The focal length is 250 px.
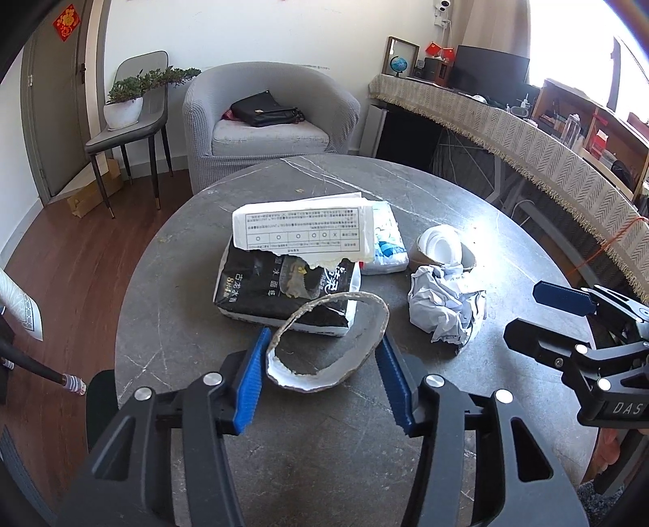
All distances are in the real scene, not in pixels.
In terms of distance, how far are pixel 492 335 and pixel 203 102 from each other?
38.43 inches

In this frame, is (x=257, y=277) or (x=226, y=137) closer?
(x=257, y=277)

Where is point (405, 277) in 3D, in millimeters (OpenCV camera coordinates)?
(61, 7, 177)

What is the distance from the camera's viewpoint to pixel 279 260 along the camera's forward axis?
0.132 metres

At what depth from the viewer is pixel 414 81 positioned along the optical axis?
970 mm

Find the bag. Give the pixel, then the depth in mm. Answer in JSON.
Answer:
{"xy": [387, 243], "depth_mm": 173}

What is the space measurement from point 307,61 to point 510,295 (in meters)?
1.556

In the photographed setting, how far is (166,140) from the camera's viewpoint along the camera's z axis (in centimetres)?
108.1

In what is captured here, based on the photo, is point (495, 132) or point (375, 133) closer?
point (495, 132)

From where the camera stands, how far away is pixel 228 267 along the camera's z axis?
127 mm

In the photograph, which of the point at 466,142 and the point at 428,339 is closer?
the point at 428,339

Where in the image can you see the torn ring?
[325,344]

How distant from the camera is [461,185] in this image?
1.336 metres

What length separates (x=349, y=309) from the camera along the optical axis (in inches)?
4.89

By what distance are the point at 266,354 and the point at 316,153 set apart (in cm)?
99.7

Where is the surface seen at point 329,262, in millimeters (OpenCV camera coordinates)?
(4, -3, 130)

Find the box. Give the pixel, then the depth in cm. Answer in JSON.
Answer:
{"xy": [304, 231], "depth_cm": 12.6}

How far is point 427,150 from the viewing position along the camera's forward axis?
143.3 centimetres

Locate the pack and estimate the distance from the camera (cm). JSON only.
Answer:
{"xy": [260, 292], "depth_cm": 12.5}

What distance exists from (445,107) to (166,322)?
123.5 cm

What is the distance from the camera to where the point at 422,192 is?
0.294 metres
